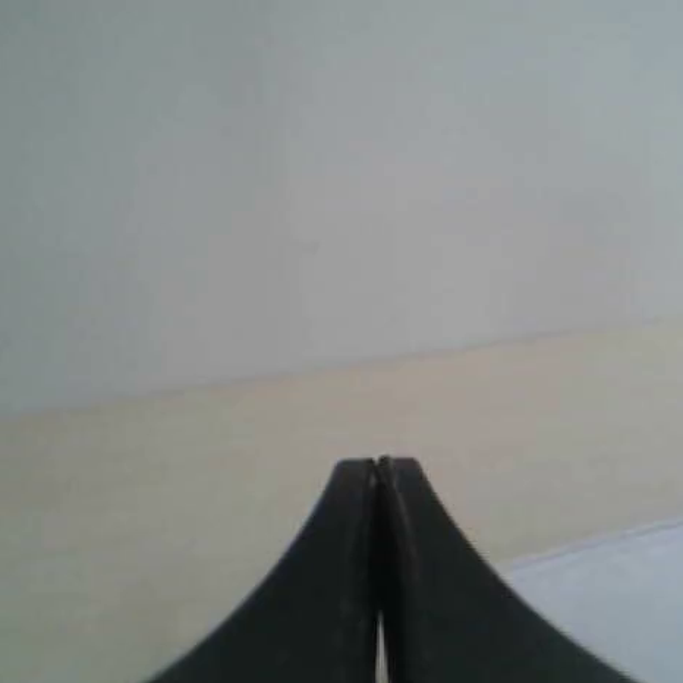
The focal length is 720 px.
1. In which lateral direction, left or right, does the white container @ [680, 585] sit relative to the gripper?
right
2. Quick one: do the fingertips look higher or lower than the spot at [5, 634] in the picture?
higher
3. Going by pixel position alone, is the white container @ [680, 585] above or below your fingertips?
below
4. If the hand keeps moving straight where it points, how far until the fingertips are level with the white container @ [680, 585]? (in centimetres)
24.0
